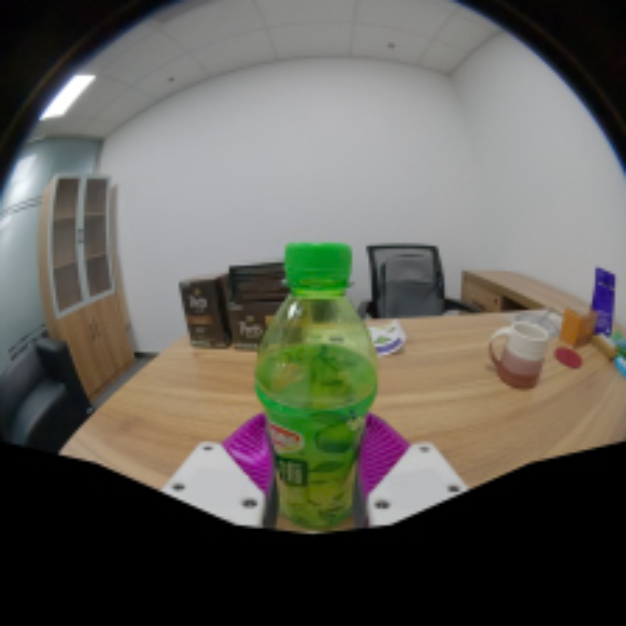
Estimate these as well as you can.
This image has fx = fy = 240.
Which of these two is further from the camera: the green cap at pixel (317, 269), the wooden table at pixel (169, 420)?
The wooden table.
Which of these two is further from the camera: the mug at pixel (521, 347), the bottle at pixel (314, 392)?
The mug.
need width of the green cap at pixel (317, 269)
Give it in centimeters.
2.4 centimeters.
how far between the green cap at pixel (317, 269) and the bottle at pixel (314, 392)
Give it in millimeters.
43 millimeters.
